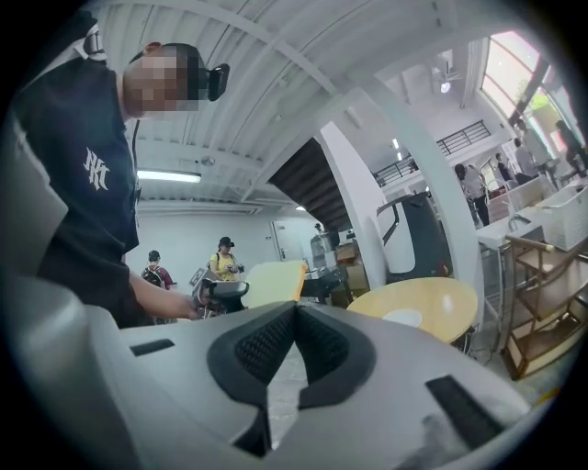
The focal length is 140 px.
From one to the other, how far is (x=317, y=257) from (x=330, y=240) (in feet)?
1.347

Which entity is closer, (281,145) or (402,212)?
(402,212)

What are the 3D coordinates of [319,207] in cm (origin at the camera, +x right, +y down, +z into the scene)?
(52.1, -59.9, 297.0)

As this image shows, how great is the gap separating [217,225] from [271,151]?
6.538 ft

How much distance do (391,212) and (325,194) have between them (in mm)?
1517

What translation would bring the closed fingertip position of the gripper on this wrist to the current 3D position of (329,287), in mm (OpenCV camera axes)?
(279, 367, 950)

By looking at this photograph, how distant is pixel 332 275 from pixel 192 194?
289.8cm

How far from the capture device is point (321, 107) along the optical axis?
1207 millimetres

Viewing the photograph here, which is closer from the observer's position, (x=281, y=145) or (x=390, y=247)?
(x=390, y=247)

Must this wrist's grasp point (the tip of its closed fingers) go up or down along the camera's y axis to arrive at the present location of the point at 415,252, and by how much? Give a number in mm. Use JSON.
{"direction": "down", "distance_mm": 118}

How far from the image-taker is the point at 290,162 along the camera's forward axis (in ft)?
7.148

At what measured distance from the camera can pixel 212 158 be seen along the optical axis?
1443 mm

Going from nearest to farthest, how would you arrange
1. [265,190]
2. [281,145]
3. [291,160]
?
[281,145] → [291,160] → [265,190]

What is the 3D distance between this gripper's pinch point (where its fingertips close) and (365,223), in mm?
1511

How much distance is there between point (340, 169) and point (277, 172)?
1331 mm

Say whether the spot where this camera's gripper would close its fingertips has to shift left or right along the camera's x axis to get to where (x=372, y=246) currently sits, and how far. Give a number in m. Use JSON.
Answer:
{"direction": "right", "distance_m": 0.826}

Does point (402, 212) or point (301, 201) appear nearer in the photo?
point (402, 212)

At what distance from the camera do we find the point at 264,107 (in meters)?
1.252

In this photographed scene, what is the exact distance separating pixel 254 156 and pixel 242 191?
969mm

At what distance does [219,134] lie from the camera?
140.3 centimetres

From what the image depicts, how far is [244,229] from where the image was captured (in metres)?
3.249

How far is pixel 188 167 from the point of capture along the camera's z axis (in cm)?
169.3

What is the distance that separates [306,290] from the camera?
1.094 m

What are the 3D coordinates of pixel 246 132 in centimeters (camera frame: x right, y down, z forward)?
(-63.9, -135.3, 153.1)

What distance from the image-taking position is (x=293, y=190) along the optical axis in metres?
2.705

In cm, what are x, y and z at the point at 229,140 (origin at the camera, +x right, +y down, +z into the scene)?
(-89.0, -127.5, 156.0)

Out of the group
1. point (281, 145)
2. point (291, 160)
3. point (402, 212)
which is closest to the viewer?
point (402, 212)
